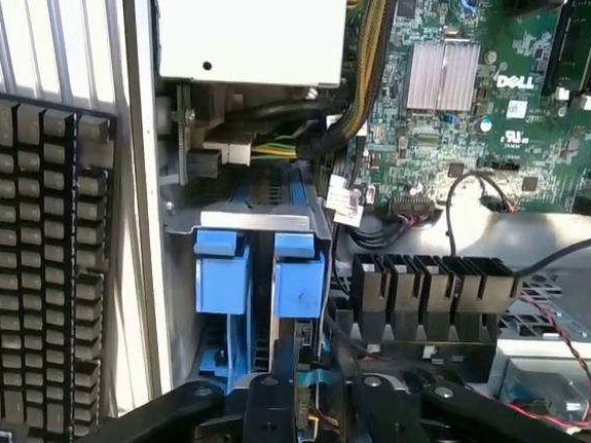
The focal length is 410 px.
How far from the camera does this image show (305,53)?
0.138 m

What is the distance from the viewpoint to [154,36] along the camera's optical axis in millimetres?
137

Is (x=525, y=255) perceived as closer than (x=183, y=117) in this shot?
No

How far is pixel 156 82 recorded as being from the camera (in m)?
0.145

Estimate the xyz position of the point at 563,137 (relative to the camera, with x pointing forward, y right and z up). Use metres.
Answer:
(0.299, 0.196, 0.061)

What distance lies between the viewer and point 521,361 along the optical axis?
0.850 feet

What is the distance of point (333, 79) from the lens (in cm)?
14.2

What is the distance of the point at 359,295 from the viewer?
257 millimetres

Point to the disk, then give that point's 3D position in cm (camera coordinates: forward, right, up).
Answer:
[298, 285], at (17.6, 0.1, -2.8)

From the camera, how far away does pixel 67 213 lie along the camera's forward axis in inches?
11.49

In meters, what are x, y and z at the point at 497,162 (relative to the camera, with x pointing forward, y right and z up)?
(0.294, 0.145, 0.042)

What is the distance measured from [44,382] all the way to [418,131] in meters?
0.375

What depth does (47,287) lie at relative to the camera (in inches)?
12.27

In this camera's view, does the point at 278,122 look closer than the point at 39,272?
Yes

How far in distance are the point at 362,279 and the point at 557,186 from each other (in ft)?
0.592

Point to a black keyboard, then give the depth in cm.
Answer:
(31,273), 30.6 cm

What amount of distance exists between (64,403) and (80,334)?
8.0 cm

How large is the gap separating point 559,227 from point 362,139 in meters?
0.200

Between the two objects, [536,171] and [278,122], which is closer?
[278,122]
